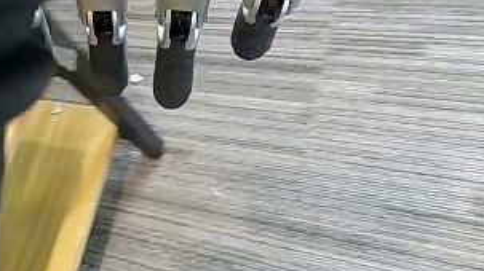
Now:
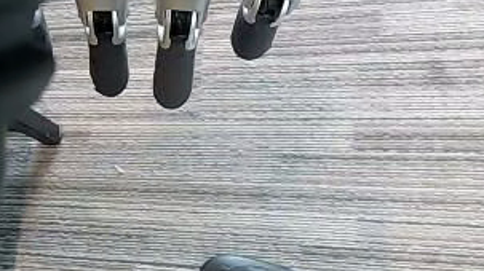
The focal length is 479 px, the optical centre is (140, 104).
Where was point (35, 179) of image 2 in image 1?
[132, 187]
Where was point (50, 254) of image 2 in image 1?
[135, 261]
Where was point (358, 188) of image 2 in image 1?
[470, 256]
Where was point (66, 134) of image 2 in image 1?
[168, 150]
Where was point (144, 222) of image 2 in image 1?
[233, 248]
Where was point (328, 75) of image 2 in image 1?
[452, 133]
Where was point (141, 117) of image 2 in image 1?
[245, 144]
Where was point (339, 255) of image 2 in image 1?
out of view
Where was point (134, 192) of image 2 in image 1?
[227, 216]
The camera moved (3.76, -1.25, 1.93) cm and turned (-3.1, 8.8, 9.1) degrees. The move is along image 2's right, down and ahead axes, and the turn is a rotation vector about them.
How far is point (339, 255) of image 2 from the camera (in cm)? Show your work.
In image 1: out of view, so can't triangulate
Depth ~ 48.9 cm
